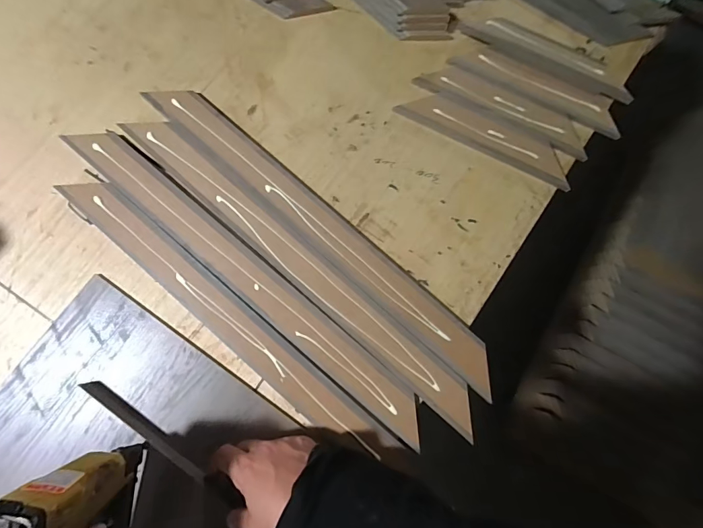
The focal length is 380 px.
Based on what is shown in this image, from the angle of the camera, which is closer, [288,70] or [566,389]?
[288,70]

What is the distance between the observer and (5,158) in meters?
0.436

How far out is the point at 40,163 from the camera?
434 mm

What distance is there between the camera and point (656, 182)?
1.047 meters

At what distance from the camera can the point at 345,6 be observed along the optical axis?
480 mm

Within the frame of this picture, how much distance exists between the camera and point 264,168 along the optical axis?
435 mm

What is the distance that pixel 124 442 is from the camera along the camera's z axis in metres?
0.368

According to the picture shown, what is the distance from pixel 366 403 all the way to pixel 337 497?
109 millimetres

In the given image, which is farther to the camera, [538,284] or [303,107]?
[538,284]

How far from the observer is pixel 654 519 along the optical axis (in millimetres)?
1084

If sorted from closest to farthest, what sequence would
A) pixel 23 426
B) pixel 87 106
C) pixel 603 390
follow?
1. pixel 23 426
2. pixel 87 106
3. pixel 603 390

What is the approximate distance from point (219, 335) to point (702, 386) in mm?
1324

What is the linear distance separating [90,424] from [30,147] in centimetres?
32.2

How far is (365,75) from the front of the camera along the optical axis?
46.6cm

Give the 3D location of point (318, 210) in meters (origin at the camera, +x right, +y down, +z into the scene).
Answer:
(-0.038, -0.061, 0.431)

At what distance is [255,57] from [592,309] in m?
1.028

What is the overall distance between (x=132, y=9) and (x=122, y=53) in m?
0.061

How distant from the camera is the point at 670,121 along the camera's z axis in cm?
117.5

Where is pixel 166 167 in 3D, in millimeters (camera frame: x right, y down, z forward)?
(-212, -111, 432)

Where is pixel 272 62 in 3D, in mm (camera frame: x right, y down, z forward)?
(-97, -248, 464)

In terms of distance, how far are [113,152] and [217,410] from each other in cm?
31.2

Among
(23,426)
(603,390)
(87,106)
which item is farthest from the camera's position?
(603,390)

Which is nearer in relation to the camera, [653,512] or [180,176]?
[180,176]
